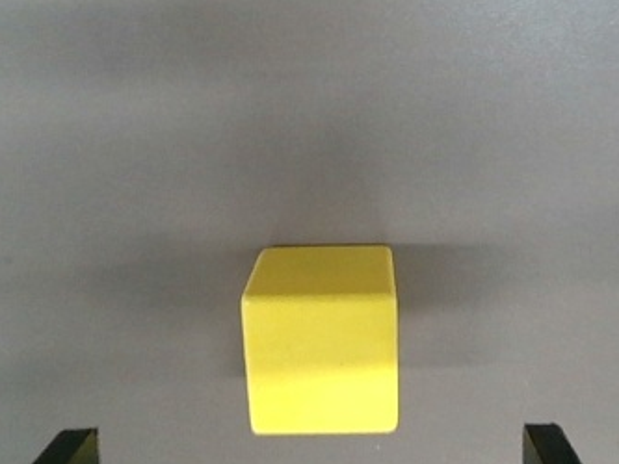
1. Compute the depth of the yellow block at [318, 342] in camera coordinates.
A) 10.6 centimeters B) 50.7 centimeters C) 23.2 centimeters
C
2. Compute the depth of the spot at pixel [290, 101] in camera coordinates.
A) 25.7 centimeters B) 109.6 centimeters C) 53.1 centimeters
A
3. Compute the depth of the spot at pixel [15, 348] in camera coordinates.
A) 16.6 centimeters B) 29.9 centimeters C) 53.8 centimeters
B
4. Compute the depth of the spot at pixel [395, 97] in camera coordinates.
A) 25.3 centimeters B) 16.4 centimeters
A
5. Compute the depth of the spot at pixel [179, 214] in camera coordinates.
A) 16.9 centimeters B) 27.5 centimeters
B
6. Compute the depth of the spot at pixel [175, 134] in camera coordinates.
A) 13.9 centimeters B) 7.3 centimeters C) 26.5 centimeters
C
